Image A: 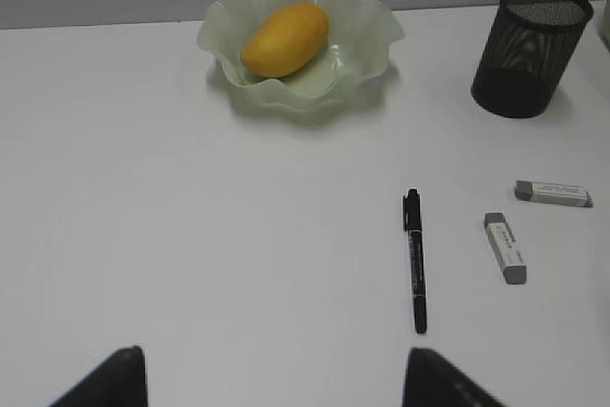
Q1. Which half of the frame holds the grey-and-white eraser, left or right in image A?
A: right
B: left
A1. A

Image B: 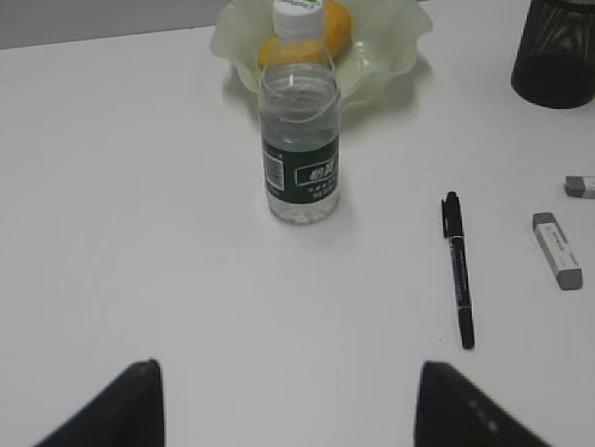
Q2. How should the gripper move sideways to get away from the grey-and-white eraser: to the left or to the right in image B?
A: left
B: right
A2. A

